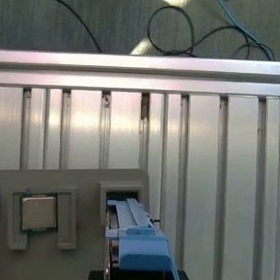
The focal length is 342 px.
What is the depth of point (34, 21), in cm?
118.9
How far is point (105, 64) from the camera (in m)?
0.34
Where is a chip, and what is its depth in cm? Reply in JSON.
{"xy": [39, 212], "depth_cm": 32.4}
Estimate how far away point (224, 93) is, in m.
0.35
